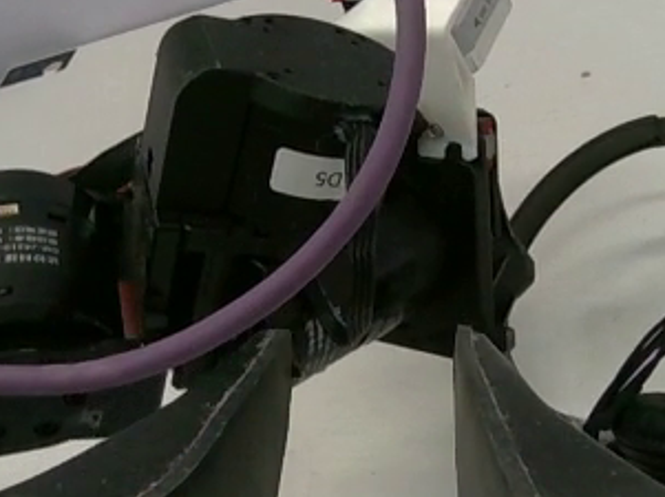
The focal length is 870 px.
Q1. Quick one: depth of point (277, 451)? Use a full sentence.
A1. The depth of point (277, 451) is 137 mm.

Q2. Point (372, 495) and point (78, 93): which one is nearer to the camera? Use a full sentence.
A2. Looking at point (372, 495) and point (78, 93), the camera sits closer to point (372, 495).

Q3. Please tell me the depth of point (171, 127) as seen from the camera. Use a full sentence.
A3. Along the camera's viewing axis, point (171, 127) is 225 mm out.

